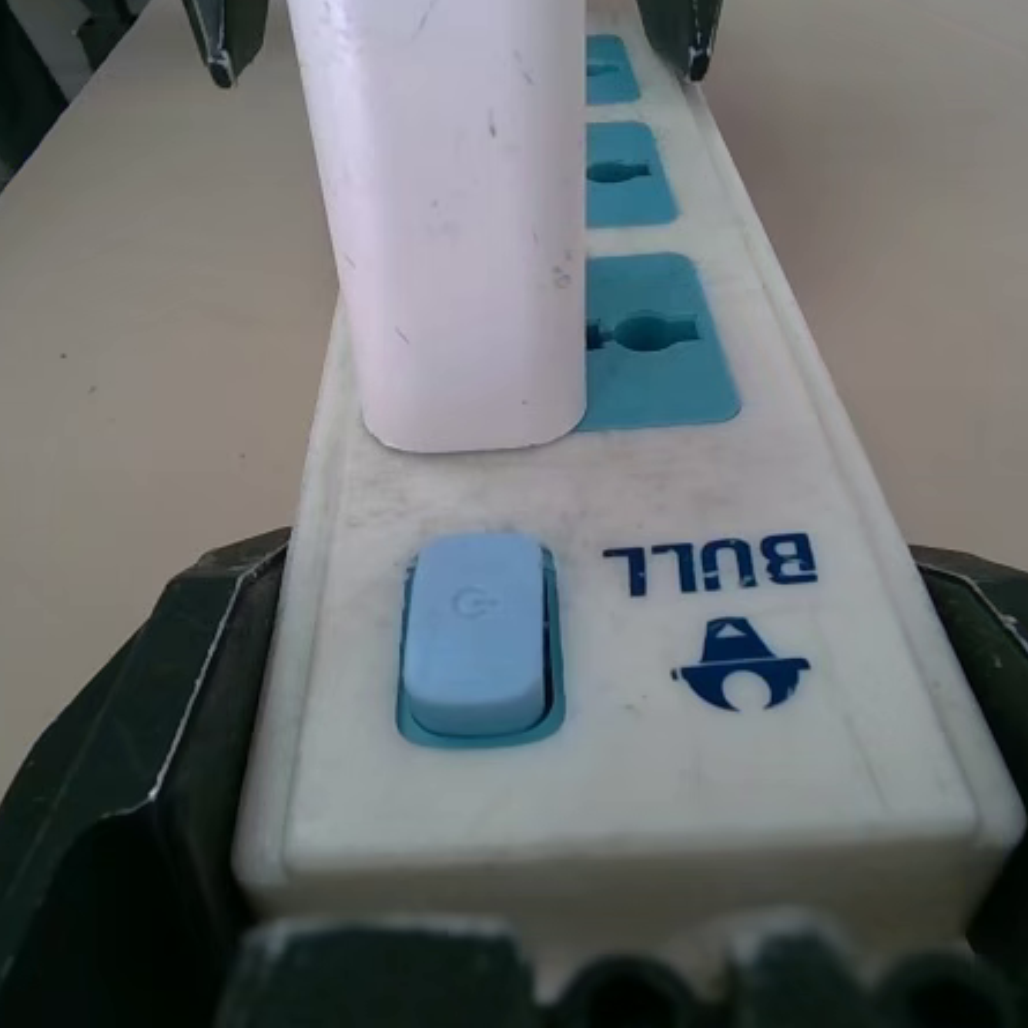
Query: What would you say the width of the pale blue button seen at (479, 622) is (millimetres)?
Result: Just about 10mm.
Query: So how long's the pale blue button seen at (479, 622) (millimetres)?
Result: Around 17mm, longest side.
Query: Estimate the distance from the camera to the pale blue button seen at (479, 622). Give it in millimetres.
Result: 70mm, roughly.
